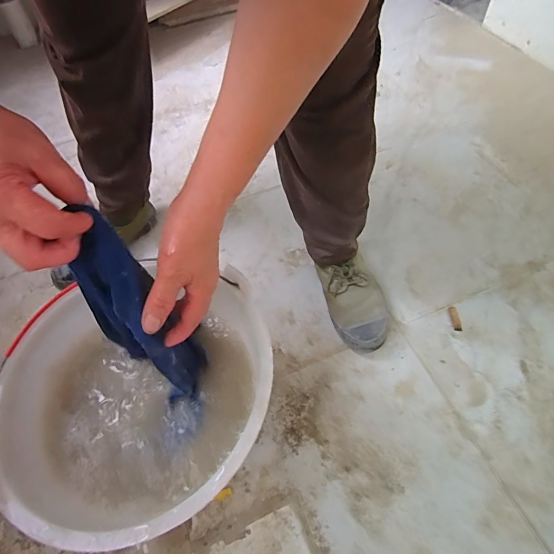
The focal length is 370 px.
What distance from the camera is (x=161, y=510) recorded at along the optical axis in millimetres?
399

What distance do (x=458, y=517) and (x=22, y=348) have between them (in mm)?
571

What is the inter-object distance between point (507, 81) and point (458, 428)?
0.95 metres

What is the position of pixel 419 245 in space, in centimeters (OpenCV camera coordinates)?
(27.1, -6.2, 71.8)

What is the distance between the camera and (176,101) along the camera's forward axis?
1.05 metres

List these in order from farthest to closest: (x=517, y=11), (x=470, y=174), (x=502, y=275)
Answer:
(x=517, y=11), (x=470, y=174), (x=502, y=275)

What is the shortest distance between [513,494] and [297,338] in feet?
1.14

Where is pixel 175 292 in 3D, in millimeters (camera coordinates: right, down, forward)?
(-85, 12, 311)

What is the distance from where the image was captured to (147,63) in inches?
22.01

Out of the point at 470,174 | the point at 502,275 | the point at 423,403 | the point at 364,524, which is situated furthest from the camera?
the point at 470,174

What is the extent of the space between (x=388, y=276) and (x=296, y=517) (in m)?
0.41

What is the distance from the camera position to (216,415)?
44.1 cm

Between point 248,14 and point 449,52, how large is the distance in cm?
109.8

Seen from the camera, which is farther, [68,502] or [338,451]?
[338,451]

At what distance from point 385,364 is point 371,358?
0.075ft

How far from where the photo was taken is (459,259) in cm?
70.0

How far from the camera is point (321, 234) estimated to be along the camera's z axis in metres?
0.57

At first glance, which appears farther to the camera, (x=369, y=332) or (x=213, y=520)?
(x=369, y=332)

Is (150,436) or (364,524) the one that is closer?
(150,436)

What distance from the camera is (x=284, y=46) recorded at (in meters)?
0.26

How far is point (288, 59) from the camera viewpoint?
0.26m

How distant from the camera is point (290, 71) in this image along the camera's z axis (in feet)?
0.88

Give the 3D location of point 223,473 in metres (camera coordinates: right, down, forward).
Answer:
(-0.049, 0.177, 0.346)
